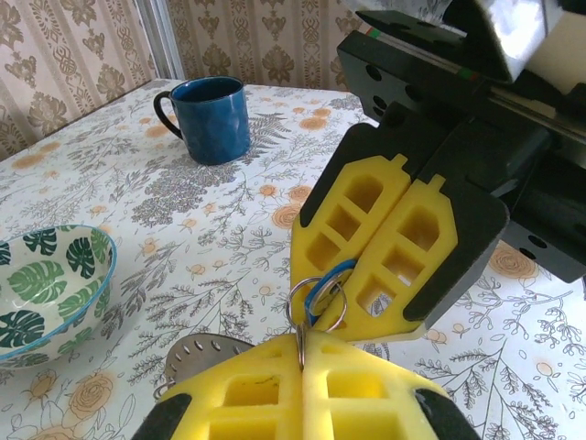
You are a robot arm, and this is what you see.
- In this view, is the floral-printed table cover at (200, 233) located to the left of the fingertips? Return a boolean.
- True
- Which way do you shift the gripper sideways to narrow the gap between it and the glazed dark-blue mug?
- Left.
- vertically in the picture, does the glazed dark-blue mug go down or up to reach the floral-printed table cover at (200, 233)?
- Down.
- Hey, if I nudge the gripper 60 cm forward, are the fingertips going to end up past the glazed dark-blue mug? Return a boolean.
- True
